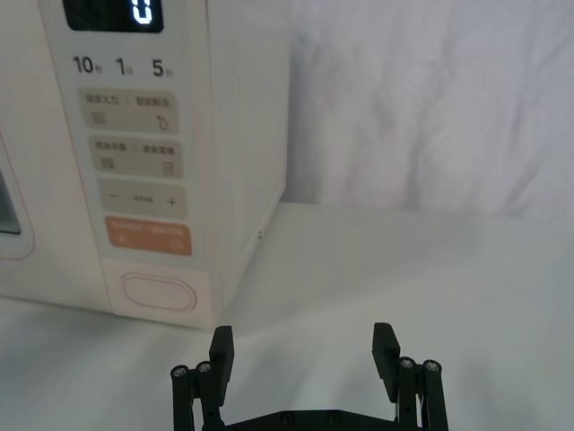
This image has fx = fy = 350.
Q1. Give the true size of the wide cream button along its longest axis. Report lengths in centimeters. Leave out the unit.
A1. 5.5

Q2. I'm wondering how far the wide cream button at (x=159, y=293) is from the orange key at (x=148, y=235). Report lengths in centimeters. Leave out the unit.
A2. 4.7

